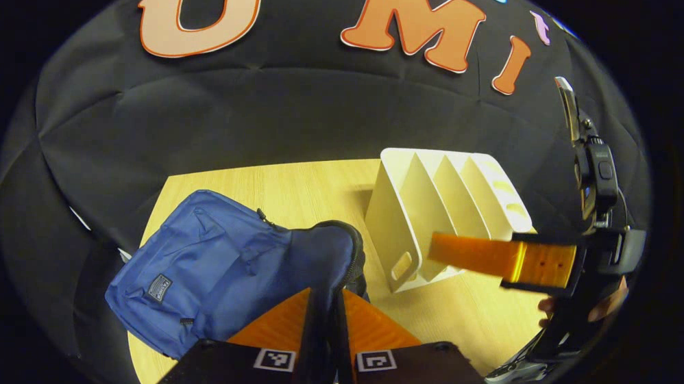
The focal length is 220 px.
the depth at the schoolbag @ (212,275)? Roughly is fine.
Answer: 25 centimetres
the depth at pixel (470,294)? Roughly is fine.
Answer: 37 centimetres
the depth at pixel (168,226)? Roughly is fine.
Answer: 28 centimetres
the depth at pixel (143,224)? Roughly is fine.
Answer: 48 centimetres
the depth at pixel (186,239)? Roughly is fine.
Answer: 28 centimetres
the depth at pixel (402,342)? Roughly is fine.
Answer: 7 centimetres
